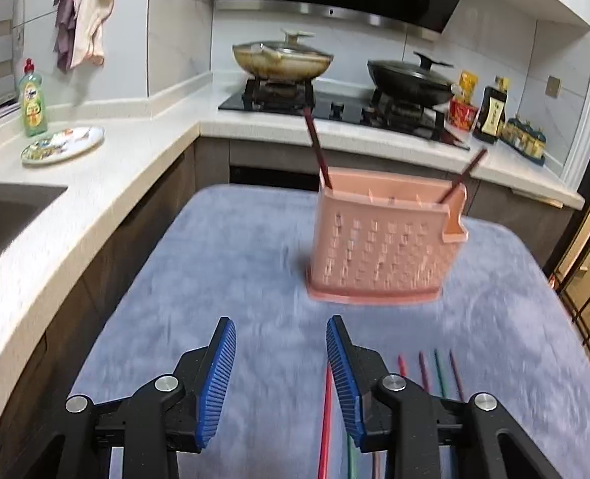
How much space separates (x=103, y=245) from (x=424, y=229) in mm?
404

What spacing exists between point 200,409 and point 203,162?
79.2cm

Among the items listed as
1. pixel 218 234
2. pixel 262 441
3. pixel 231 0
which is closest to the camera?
pixel 262 441

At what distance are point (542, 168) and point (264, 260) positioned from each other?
1.192m

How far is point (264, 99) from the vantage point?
35.02 inches

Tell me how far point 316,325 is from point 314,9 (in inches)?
44.59

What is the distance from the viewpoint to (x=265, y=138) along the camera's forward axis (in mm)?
735

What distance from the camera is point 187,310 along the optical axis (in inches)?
13.48

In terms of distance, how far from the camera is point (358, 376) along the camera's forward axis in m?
0.081

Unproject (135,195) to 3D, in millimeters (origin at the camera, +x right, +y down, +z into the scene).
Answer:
(-253, -71, 447)

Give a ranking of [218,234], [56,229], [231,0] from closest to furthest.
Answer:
[56,229] < [218,234] < [231,0]

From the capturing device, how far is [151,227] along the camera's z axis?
0.549m

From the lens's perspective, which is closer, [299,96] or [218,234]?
[218,234]

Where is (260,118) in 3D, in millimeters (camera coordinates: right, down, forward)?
(-88, -316, 765)

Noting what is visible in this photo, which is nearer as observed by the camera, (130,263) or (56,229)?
(56,229)

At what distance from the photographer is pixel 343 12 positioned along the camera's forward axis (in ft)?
3.089

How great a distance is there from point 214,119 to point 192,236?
0.401 metres

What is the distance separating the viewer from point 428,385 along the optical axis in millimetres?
285

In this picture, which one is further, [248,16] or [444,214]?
[248,16]

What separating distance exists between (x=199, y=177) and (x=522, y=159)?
1.179 metres

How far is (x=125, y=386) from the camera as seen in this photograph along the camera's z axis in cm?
25.0

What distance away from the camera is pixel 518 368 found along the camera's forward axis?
29.9cm

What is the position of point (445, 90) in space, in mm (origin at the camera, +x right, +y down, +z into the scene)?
(465, -453, 796)
